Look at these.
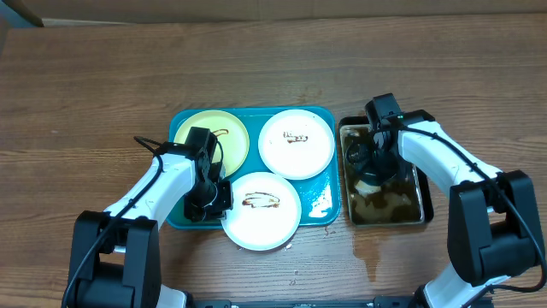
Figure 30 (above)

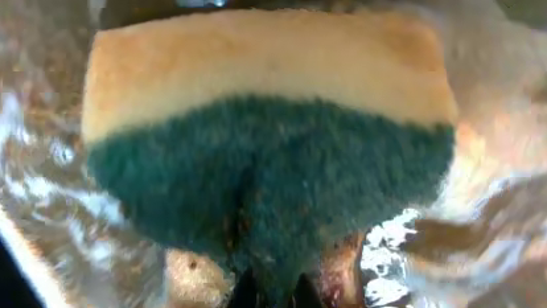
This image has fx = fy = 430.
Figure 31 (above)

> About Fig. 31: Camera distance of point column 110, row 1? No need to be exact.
0.09 metres
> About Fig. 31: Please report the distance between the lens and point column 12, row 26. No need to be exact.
0.09 metres
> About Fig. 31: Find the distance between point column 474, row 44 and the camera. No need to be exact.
0.09 metres
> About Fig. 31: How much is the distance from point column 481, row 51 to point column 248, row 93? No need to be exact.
0.05 metres
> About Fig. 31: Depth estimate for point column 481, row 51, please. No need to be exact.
0.09 metres
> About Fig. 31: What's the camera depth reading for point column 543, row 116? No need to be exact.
0.09 metres
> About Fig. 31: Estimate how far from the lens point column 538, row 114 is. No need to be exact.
0.09 metres
